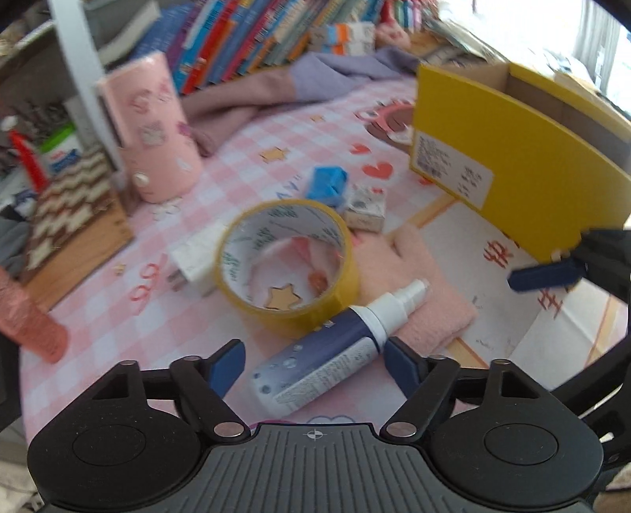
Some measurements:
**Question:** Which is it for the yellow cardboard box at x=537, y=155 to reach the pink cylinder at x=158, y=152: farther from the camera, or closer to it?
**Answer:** Farther

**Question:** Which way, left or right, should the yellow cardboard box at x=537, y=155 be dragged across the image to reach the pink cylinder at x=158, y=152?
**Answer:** Left

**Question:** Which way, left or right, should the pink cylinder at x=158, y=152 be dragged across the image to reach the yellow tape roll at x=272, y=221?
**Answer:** Right

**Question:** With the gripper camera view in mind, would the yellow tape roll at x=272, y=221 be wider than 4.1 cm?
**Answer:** Yes

